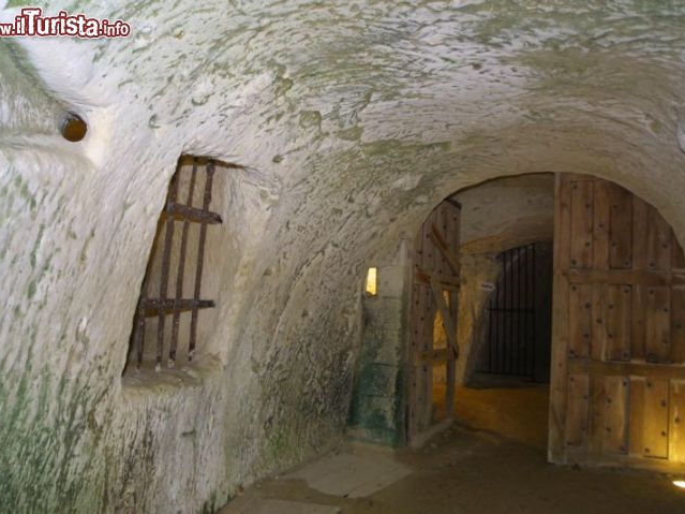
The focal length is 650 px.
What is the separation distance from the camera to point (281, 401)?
4.24 m

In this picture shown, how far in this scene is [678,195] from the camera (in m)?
3.94

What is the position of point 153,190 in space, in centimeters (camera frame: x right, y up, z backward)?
(-71, 25, -248)

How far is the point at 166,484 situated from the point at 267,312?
3.77ft

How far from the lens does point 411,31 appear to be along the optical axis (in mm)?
2493

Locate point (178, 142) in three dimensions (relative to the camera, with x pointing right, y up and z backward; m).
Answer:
(-0.62, 0.43, -2.48)

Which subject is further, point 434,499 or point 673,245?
point 673,245

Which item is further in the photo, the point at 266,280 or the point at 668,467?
the point at 668,467

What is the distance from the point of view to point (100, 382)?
253 centimetres

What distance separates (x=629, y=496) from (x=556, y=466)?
80 centimetres

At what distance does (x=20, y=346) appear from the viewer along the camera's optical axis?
6.67 feet

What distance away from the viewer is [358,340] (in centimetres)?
531

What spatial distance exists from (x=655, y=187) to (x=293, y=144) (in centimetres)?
249

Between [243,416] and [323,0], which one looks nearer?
[323,0]

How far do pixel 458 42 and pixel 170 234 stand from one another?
160cm

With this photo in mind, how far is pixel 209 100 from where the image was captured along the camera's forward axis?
2.45 meters

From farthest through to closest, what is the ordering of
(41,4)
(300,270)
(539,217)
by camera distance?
(539,217) → (300,270) → (41,4)

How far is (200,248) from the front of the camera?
137 inches

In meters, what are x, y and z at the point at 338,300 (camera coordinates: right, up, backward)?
(-0.03, -0.33, -4.89)

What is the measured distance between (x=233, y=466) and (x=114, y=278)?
5.60ft

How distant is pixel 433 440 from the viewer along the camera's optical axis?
570 centimetres

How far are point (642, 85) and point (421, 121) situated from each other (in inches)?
45.4

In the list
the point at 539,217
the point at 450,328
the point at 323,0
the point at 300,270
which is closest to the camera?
the point at 323,0
